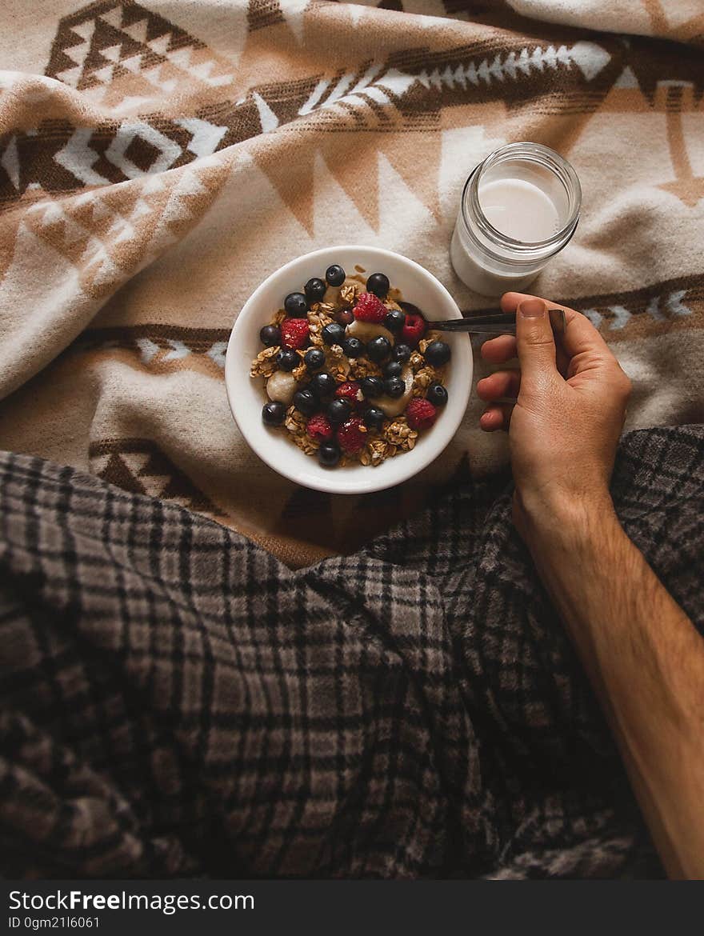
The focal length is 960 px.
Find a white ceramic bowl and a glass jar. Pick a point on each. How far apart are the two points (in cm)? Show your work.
White ceramic bowl: pixel (257, 396), depth: about 57.2 cm
Glass jar: pixel (514, 216), depth: about 57.8 cm
Offset in the image plane: about 18.9 cm
Depth offset = 57.8 - 57.2 = 0.6 cm
Total distance = sqrt(offset in the image plane^2 + depth offset^2) = sqrt(18.9^2 + 0.6^2) = 18.9 cm
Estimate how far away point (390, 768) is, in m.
0.53
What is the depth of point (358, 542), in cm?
61.7
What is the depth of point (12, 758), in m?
0.47
